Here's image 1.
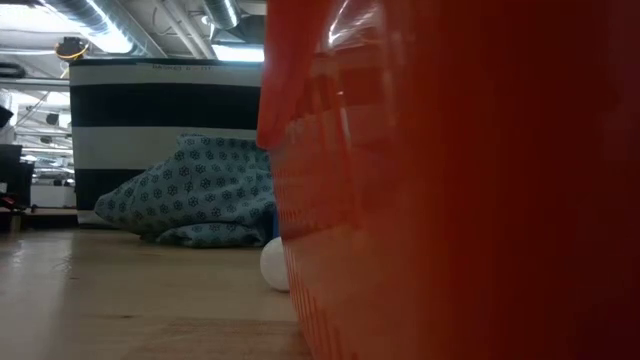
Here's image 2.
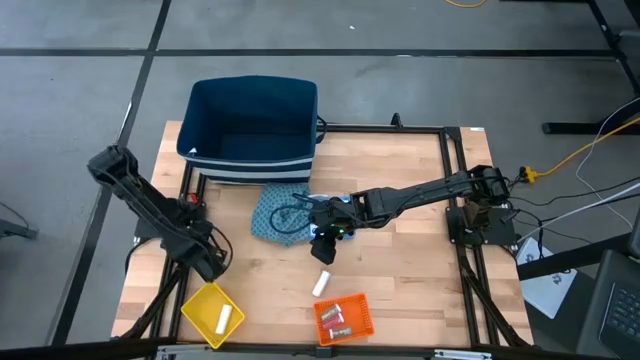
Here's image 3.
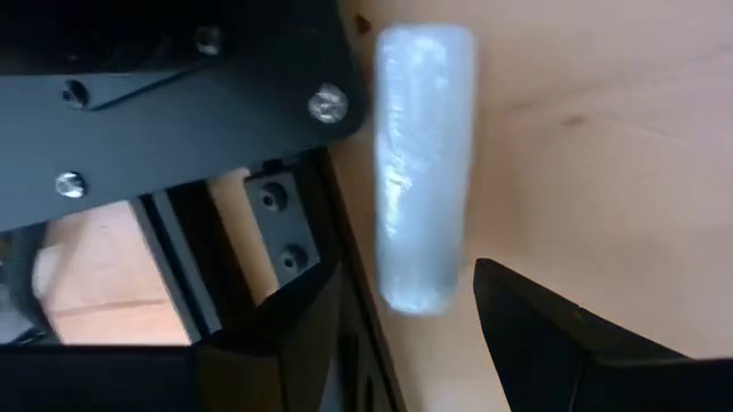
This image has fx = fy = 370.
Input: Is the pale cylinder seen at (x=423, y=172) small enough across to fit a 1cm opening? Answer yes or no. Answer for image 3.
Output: No
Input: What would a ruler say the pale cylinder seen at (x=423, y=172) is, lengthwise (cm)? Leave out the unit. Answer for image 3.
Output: 8.8
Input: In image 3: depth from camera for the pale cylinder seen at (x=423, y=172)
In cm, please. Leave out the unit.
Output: 11.0
